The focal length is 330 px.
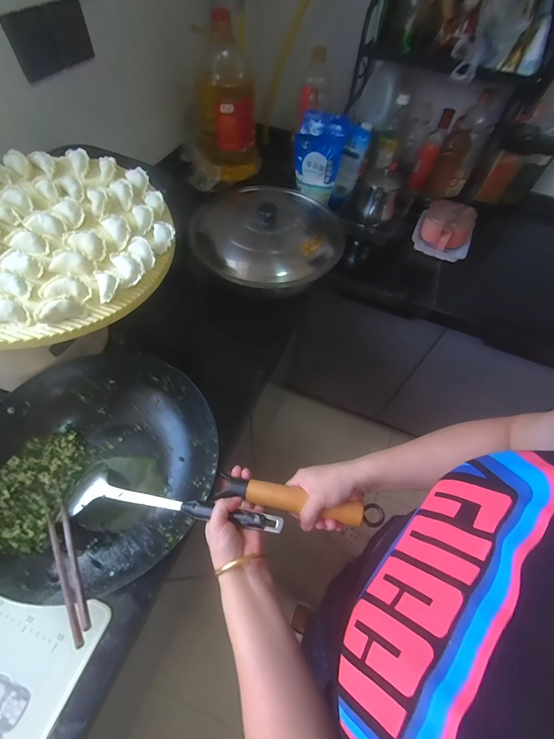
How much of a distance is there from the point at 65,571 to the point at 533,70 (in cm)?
130.3

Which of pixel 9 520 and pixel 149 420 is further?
pixel 149 420

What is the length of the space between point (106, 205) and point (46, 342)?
0.821 ft

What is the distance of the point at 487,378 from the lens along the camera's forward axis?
2.999 feet

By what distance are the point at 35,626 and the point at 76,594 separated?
0.140m

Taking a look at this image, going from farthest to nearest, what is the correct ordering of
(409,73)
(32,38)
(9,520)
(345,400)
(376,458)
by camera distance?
1. (345,400)
2. (409,73)
3. (32,38)
4. (9,520)
5. (376,458)

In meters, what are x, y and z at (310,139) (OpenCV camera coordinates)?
(0.080, -0.542, 0.767)

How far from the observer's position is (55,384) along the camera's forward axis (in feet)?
1.744

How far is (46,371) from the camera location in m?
0.522

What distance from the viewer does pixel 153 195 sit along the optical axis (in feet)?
1.789

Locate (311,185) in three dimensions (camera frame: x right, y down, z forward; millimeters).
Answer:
(90, -481, 852)

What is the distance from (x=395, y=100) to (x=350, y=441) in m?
1.068

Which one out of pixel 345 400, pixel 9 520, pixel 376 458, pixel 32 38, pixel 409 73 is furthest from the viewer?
pixel 345 400

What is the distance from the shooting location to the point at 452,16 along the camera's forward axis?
782 millimetres

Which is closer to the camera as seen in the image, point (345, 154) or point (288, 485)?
point (288, 485)

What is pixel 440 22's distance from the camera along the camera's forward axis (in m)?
0.788

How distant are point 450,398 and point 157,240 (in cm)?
95.2

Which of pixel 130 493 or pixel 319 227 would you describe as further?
pixel 319 227

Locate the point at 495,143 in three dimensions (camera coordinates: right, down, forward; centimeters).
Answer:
(55.9, -57.9, 83.2)

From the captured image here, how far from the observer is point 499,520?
0.226m

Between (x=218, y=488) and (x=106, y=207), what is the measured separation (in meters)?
0.475

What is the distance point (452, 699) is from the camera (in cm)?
17.0

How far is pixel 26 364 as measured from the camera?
1.661 feet
